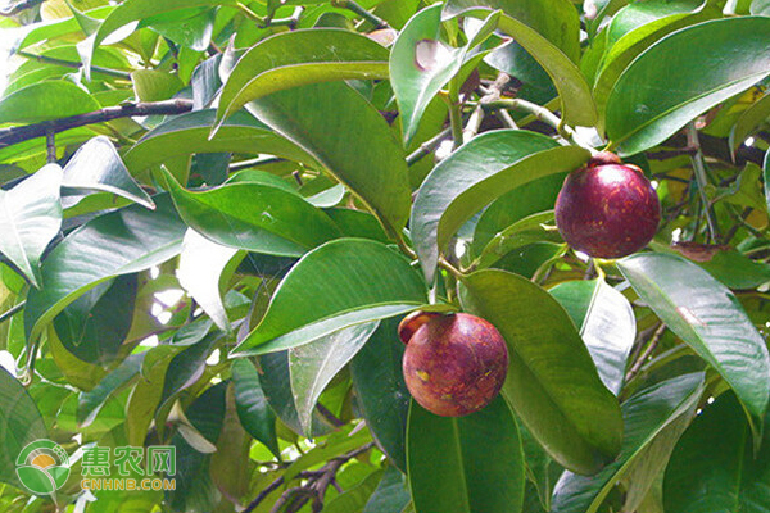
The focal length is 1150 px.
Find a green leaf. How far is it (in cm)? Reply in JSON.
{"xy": [548, 370], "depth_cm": 62.8}
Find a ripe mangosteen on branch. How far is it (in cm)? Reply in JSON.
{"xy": [452, 362], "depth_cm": 59.5}
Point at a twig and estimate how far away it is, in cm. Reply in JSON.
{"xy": [702, 180], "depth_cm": 82.9}
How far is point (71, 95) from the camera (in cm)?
76.5
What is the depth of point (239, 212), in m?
0.62
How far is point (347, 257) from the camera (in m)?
0.58
